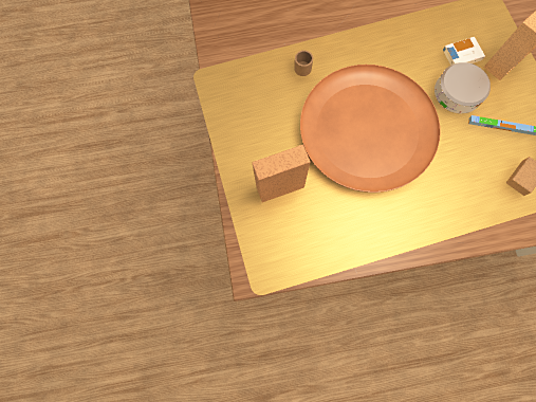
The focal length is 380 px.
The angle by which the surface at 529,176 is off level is 0°.
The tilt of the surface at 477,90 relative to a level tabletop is 0°.
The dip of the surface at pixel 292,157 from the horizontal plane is 0°.
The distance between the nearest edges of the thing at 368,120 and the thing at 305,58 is 31 mm.
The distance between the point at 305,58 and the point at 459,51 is 281 mm.
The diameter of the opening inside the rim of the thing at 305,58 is 28 mm.
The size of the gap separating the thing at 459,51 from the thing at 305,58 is 247 mm.
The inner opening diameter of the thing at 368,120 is 236 mm.
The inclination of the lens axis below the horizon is 75°.
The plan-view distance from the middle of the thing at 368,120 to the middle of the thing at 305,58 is 167 mm.
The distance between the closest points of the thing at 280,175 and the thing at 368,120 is 27 mm.
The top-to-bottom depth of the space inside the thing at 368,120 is 17 mm.
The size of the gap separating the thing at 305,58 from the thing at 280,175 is 188 mm.
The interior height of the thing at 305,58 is 29 mm.
